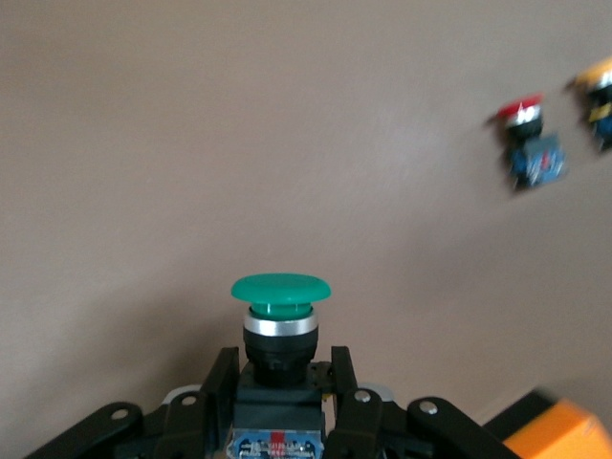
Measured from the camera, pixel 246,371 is 15 cm away.
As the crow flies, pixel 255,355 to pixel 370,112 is 28 cm.
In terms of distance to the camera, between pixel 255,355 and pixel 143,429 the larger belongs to pixel 255,355.
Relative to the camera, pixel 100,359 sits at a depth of 33 cm.
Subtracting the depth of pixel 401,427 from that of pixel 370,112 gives 25 cm.
